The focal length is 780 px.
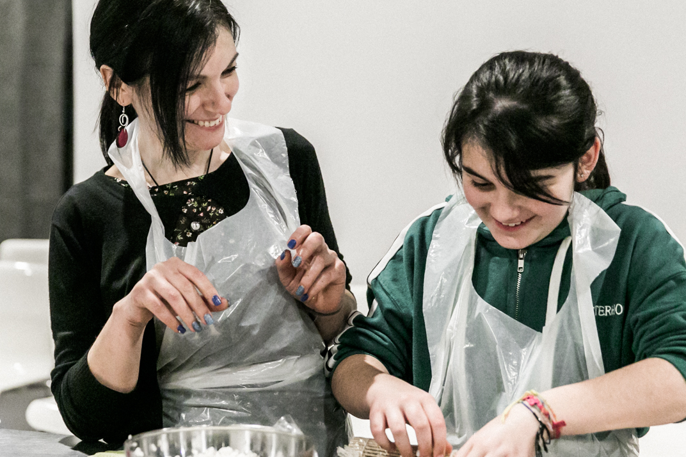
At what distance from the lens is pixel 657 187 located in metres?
2.39

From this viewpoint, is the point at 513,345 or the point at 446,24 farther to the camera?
the point at 446,24

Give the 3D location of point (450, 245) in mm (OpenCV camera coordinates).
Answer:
(189, 30, 1357)

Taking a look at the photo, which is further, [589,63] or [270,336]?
[589,63]

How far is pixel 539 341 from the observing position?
48.8 inches

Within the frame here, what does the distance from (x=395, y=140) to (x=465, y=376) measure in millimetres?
1516

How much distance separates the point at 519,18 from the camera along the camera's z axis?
2.53m

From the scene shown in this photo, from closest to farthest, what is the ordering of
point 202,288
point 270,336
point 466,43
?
point 202,288 < point 270,336 < point 466,43

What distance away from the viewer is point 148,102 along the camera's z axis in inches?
52.9

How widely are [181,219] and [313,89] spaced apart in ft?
4.93

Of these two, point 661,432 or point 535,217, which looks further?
point 661,432

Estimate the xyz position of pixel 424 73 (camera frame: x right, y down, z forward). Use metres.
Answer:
(0.28, -0.53, 2.65)

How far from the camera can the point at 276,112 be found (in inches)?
112

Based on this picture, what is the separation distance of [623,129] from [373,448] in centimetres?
167

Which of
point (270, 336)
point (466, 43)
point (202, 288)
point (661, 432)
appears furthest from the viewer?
point (466, 43)

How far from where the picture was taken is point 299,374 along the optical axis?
1331mm

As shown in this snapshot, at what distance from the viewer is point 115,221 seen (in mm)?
1376

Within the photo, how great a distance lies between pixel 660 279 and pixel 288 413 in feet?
2.08

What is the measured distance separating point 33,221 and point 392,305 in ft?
8.46

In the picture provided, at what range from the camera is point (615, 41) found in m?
2.41

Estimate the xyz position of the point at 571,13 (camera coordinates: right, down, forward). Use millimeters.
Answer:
(726, -682, 2452)

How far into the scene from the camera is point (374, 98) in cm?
271

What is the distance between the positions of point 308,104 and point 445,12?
1.89 ft
